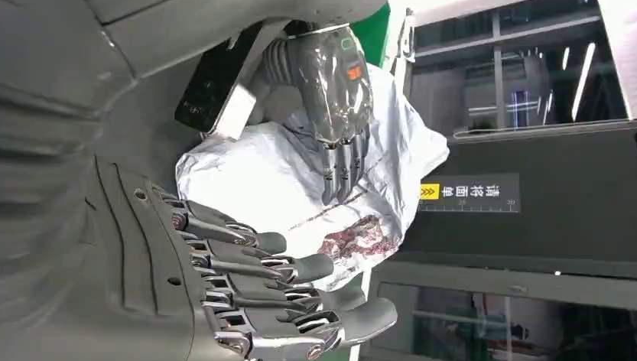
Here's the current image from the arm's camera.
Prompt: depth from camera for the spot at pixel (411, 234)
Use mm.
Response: It's 388 mm away.

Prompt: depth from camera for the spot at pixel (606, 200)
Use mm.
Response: It's 323 mm away.

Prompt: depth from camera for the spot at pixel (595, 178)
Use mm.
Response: It's 338 mm away.

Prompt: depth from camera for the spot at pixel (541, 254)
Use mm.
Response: It's 322 mm away.

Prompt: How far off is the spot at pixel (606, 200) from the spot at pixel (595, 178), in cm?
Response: They're about 2.7 cm apart.

